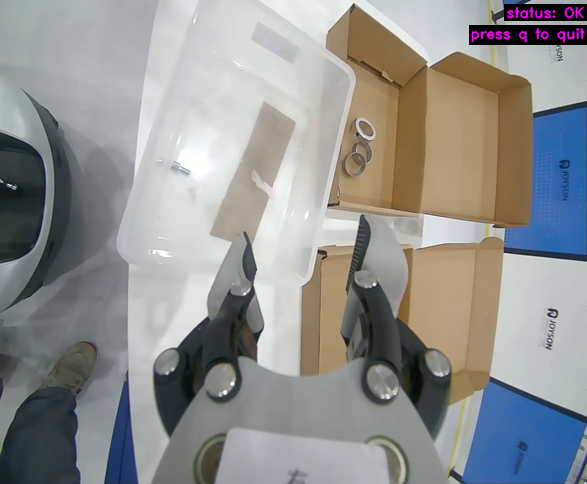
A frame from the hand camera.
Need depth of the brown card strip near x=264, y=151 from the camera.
I'd say 13.3 inches.
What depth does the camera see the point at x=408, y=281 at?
Looks like 17.5 inches.
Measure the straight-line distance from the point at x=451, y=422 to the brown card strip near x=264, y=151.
That's roughly 129.1 inches.
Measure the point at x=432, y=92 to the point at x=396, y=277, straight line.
About 20.2 inches apart.
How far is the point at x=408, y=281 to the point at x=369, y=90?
roughly 15.6 inches
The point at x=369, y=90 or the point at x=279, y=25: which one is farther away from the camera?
The point at x=369, y=90, by depth.
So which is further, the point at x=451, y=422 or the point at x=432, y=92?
My answer is the point at x=451, y=422.
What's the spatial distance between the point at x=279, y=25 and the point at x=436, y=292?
Approximately 21.3 inches.
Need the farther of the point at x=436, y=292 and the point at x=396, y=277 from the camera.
The point at x=436, y=292, I'd say.
